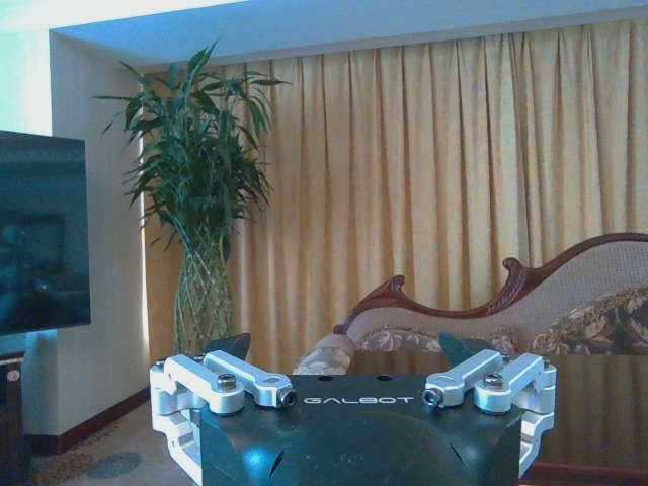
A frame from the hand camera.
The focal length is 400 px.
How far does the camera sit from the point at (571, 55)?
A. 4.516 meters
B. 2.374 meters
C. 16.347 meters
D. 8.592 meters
B. 2.374 meters
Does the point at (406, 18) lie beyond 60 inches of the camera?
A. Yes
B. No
A. Yes
